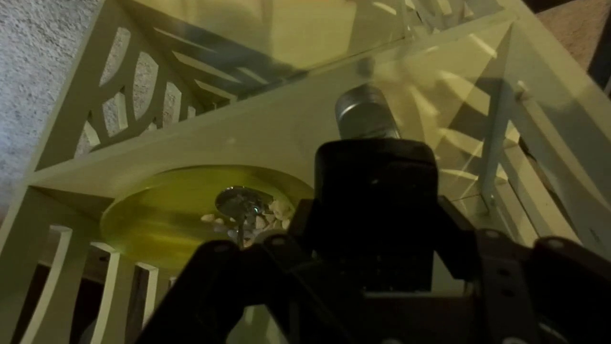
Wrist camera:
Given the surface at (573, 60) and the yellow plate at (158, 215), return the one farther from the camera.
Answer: yellow plate at (158, 215)
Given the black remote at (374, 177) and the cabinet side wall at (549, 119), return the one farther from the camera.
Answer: cabinet side wall
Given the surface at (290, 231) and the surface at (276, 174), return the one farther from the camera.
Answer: surface at (276, 174)
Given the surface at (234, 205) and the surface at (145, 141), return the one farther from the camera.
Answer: surface at (234, 205)
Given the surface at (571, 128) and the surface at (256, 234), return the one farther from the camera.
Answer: surface at (256, 234)
